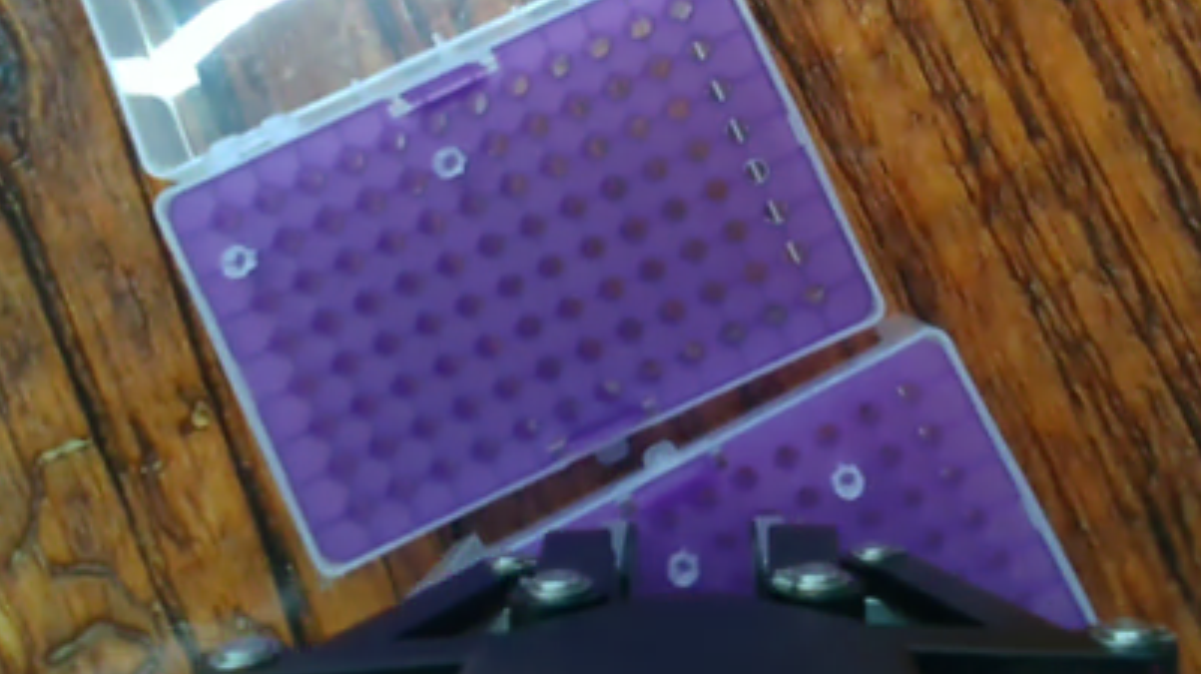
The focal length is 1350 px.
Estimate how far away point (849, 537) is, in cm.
26.1
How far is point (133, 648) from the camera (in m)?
0.311
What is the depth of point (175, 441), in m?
0.312
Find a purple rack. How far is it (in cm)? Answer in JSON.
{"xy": [540, 250], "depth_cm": 26.5}
